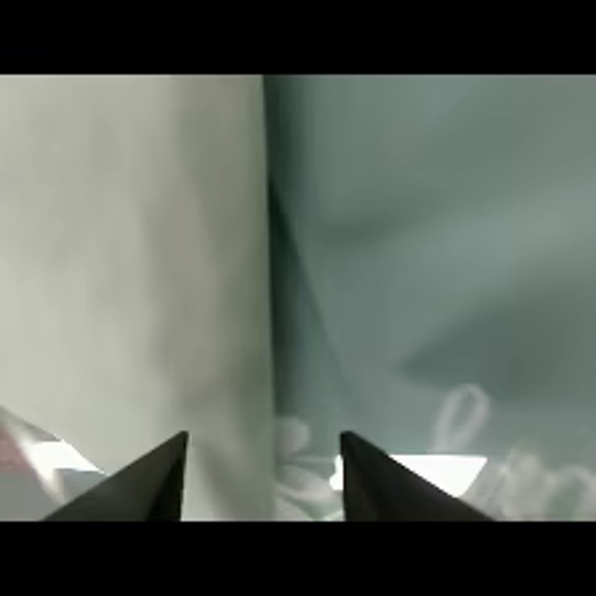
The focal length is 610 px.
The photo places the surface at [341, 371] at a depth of 0.19 m.
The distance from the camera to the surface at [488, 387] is 0.16 m.
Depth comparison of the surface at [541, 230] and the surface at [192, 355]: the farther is the surface at [192, 355].
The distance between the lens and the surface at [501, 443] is 0.16 m.
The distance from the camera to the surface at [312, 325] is 0.19 m.
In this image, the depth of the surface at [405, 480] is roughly 0.15 m.
